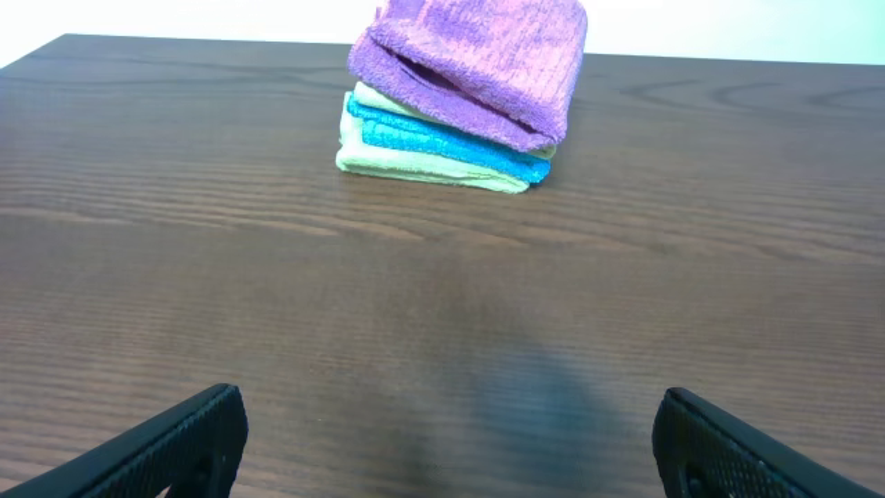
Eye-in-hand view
**With respect to the gripper, is the blue cloth at pixel [397, 132] located on the left or on the right?**
Going by the photo, left.

**Should you shift left or right to be lined up with the pale green cloth at pixel [367, 159]?**
Left for the pale green cloth at pixel [367, 159].

**How far is it, along the gripper's heading, from the fingertips to the blue cloth at pixel [397, 132], in inches? Round it.**
Close to 11 inches.

**What distance along the pointing axis separates the jaws from the pale green cloth at pixel [367, 159], in inches? Round it.**
11 inches along the approach axis.

